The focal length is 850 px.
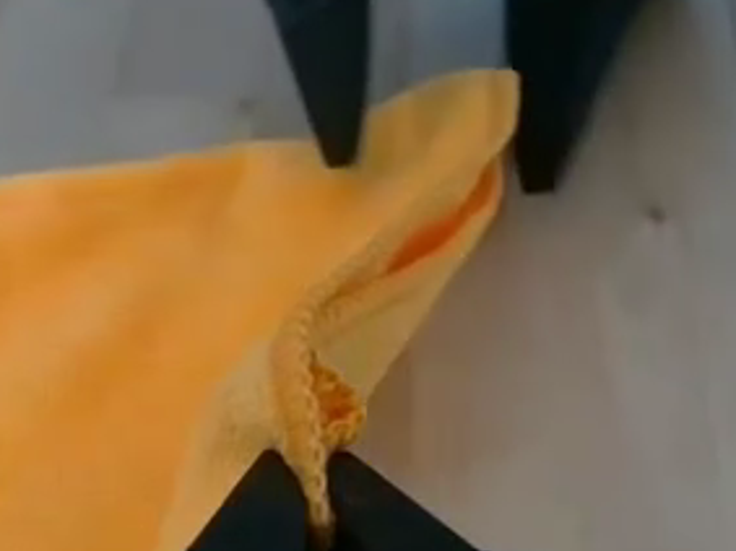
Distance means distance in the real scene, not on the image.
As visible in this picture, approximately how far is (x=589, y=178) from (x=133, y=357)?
136mm

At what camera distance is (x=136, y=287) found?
0.22 m

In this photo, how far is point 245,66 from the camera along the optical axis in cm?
27.7

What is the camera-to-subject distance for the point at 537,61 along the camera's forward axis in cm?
24.8

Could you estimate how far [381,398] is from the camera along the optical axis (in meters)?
0.21

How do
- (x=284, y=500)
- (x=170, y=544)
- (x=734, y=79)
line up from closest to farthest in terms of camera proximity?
(x=284, y=500), (x=170, y=544), (x=734, y=79)

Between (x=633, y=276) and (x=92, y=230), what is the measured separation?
14.6cm

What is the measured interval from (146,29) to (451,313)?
14.7cm

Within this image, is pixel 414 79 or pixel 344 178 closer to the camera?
pixel 344 178

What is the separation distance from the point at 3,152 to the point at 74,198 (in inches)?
1.68

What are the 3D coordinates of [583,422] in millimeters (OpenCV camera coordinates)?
(51, 36, 212)

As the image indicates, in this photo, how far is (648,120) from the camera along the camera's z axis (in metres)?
0.26

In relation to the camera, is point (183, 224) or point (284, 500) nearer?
point (284, 500)

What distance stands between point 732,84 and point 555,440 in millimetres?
128

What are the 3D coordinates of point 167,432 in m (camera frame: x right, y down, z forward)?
(-0.050, 0.039, 0.202)

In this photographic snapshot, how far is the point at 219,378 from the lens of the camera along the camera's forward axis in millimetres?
209

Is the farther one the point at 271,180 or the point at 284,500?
the point at 271,180

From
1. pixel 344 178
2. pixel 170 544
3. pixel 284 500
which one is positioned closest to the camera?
pixel 284 500

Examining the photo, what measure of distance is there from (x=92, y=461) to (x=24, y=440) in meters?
0.02

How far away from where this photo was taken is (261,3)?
0.29 meters

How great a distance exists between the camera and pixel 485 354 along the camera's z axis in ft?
0.73

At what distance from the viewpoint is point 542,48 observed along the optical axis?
24.7 cm

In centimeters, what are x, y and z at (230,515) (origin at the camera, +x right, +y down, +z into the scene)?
(-1.4, 2.4, 8.2)
